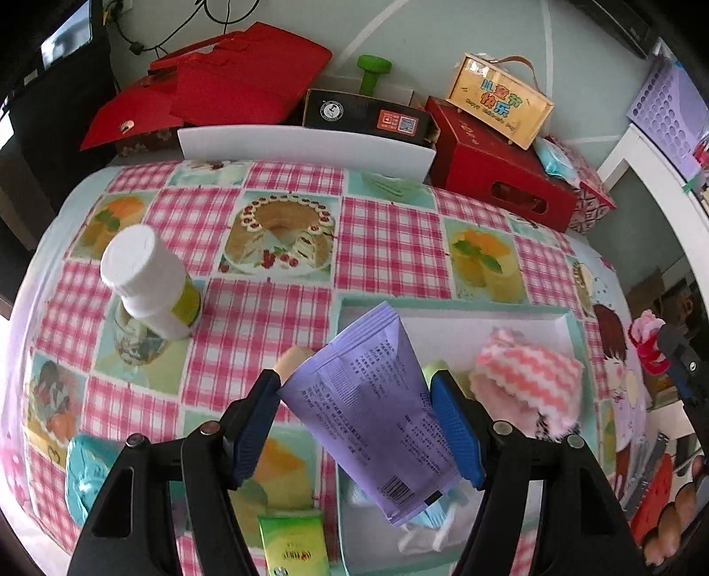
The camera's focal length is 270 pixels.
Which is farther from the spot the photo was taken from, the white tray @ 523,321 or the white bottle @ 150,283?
the white tray
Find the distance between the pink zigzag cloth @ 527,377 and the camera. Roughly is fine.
~17cm
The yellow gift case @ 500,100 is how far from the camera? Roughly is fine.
~36cm
